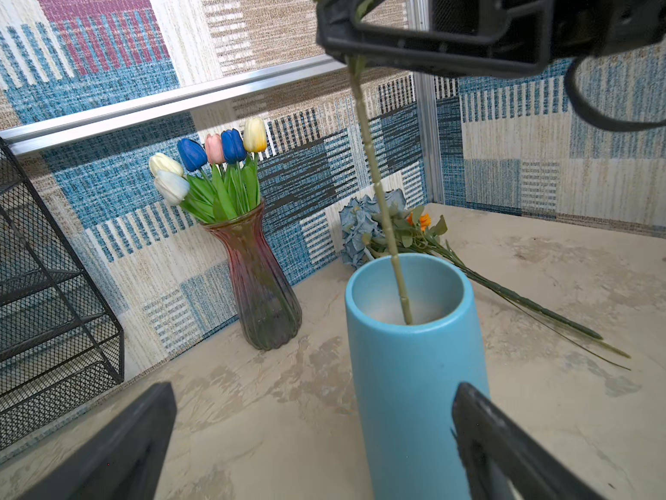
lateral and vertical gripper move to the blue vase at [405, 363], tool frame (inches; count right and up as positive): (1.8, -1.2)
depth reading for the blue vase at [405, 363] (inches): 5.7
